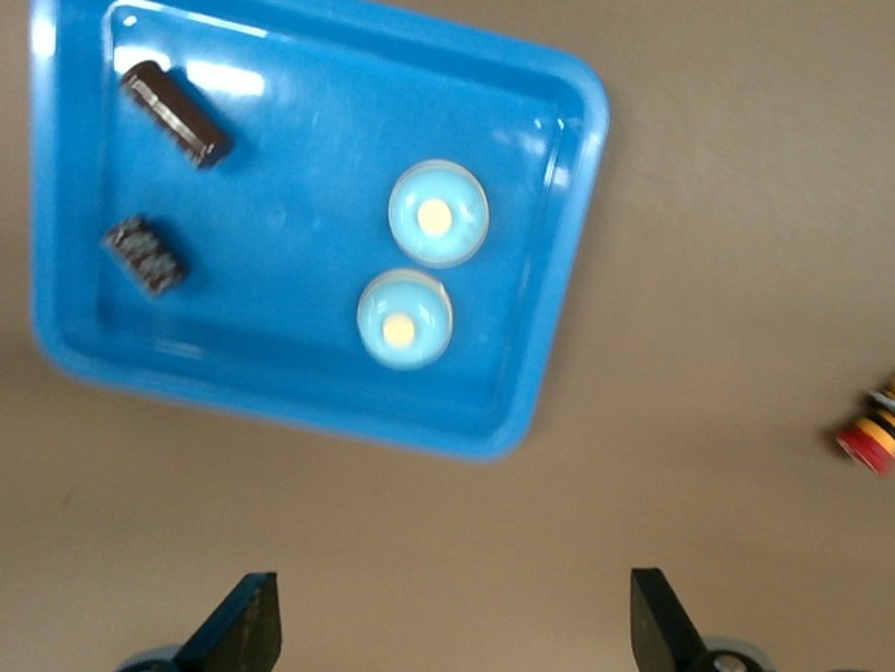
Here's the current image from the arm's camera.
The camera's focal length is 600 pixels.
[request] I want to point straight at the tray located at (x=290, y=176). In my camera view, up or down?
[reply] up
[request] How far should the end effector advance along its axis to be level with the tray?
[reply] 24.4 centimetres
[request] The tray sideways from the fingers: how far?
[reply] 11.9 centimetres to the left
